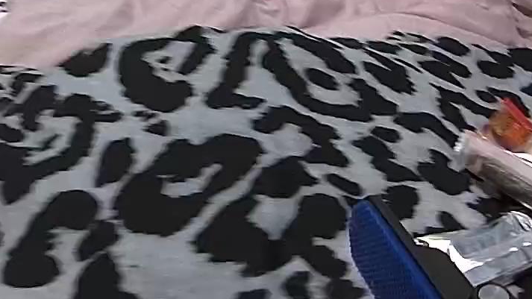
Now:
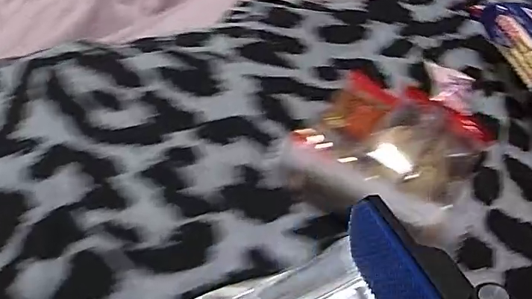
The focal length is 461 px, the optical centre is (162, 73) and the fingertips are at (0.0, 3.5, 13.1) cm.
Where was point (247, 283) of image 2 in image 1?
[442, 235]
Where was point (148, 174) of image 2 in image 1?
[358, 144]
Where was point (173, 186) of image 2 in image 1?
[383, 155]
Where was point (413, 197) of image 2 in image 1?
out of view
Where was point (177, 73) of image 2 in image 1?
[377, 69]
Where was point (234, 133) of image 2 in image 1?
[423, 125]
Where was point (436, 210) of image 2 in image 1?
out of view
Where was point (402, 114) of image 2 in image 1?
out of view
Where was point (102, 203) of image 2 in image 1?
[322, 160]
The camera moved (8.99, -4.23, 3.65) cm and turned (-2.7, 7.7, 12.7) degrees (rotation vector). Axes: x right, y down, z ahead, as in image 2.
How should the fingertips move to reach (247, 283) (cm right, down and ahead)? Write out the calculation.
Match in image 1: (442, 235)
Lens distortion: too large to triangulate
Estimated depth ≈ 16.2 cm
Right of the camera ≈ 3.3 cm
Down from the camera ≈ 8.1 cm
From the fingertips = (right, down, depth) − fingertips = (3.3, 8.1, 16.2) − (0.0, 3.5, 13.1) = (3.3, 4.6, 3.1) cm
Is that point where the fingertips would close? no
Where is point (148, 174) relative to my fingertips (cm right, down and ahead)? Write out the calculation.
Match in image 1: (358, 144)
Lens distortion: too large to triangulate
Estimated depth ≈ 21.8 cm
Right of the camera = (x − centre x) × depth ÷ focal length = (148 − 162) × 21.8 ÷ 461 = -0.7 cm
Down from the camera = (y − centre y) × depth ÷ focal length = (174 − 73) × 21.8 ÷ 461 = 4.8 cm
From the fingertips = (right, down, depth) − fingertips = (-0.7, 4.8, 21.8) − (0.0, 3.5, 13.1) = (-0.7, 1.3, 8.7) cm
Is that point where the fingertips would close? no
